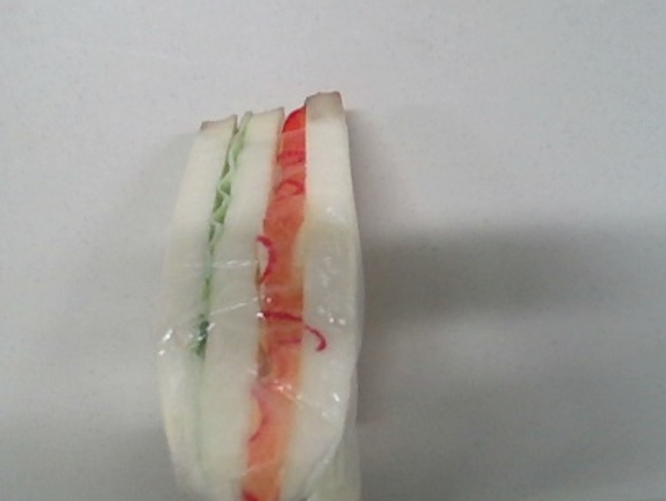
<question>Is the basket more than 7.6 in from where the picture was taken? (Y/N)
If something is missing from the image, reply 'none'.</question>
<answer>none</answer>
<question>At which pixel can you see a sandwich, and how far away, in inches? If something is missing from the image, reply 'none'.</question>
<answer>264,334, 5.6 in</answer>
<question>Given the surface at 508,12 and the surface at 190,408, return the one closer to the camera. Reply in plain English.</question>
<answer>Should be the surface at 190,408.</answer>
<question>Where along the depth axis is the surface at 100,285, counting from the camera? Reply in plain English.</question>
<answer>Looks like 8.9 in.</answer>
